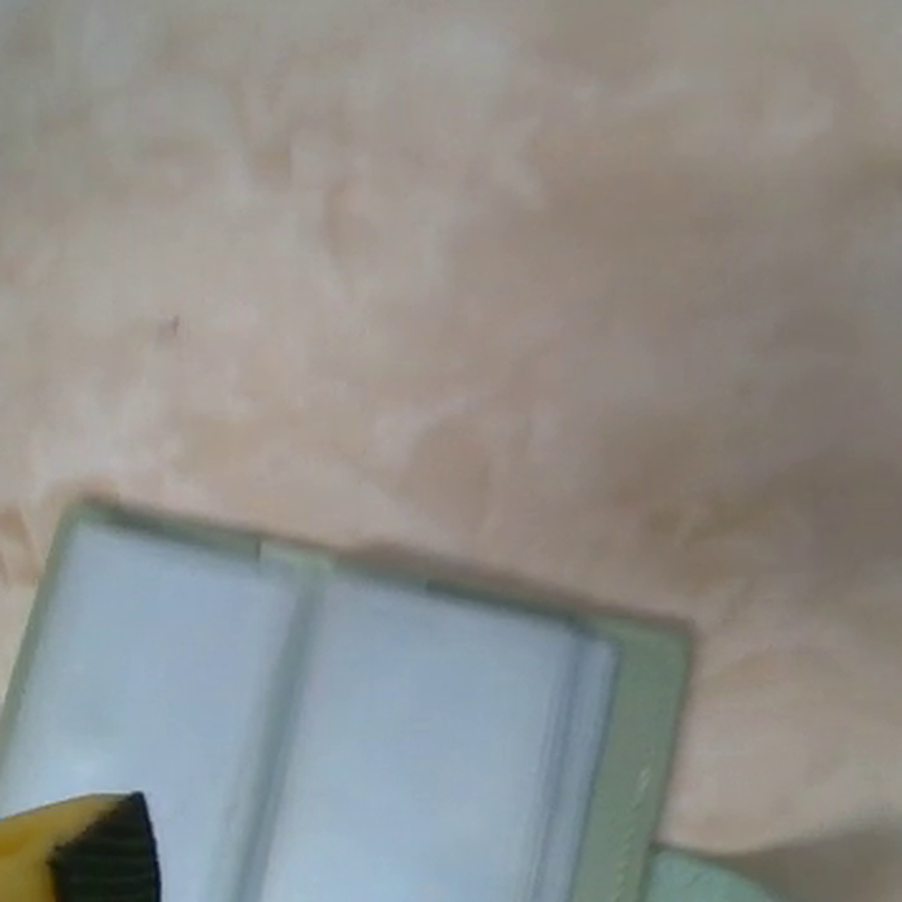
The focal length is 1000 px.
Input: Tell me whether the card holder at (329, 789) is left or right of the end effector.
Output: Left.
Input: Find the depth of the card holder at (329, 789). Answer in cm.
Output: ~21.1cm.
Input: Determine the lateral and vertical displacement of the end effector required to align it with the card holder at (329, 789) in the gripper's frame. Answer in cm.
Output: 4.3cm to the left, then 8.1cm down.
